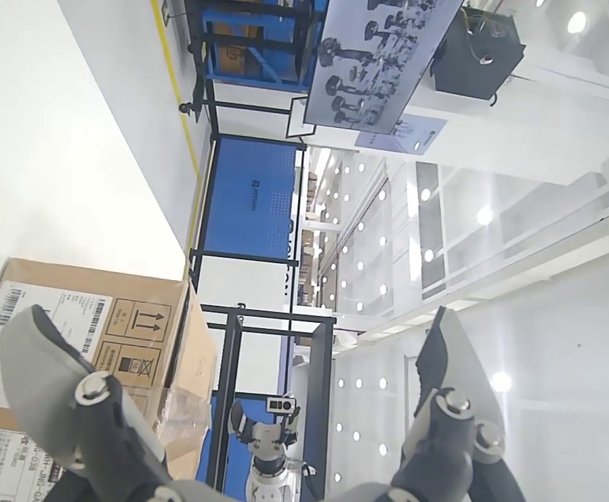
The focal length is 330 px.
[request] Please tell me the depth of pixel 497,329 as seen from the camera.
a. 3.0 metres
b. 4.7 metres
[reply] b
[request] From where this photo was taken, how far away is pixel 243,435?
a. 0.3 metres
b. 1.2 metres
c. 0.6 metres
[reply] c
[request] What's the depth of pixel 301,195 in this frame?
a. 3.9 metres
b. 2.2 metres
[reply] a
[request] Need depth of pixel 356,283 from the camera.
a. 6.1 metres
b. 11.2 metres
[reply] a
